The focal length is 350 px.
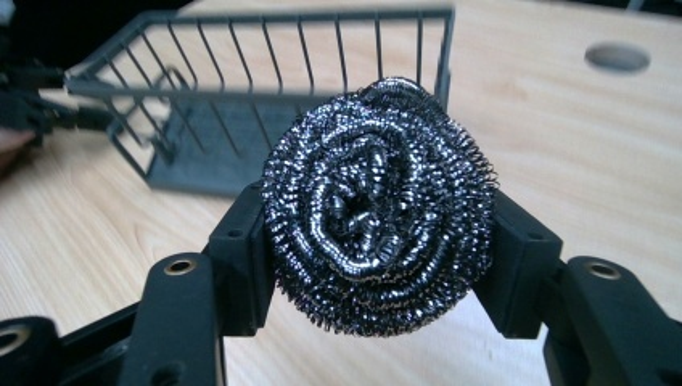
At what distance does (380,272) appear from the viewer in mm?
73

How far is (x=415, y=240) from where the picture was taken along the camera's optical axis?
0.075 m

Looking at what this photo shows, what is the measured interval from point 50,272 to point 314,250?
0.914ft

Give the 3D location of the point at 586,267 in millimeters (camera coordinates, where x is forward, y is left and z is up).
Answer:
(67, -48, -15)

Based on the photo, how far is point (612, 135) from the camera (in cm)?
26.0

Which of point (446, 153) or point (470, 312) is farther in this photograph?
point (470, 312)

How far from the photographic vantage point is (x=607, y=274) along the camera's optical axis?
0.066 meters

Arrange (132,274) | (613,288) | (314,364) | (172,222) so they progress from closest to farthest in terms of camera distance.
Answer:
(613,288) → (314,364) → (132,274) → (172,222)

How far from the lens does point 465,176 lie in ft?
0.252

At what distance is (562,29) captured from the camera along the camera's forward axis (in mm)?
354

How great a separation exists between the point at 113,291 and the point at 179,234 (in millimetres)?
56

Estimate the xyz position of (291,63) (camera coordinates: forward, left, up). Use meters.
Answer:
(0.386, 0.054, 0.143)

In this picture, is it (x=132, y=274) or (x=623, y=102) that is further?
(x=623, y=102)

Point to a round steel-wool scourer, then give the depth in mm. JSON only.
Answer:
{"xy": [378, 200], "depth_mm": 75}

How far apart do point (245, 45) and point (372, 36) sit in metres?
0.156

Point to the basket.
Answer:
(243, 105)

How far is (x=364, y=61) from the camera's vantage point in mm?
369

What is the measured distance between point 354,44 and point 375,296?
0.369 metres

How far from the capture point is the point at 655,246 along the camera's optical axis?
204 mm
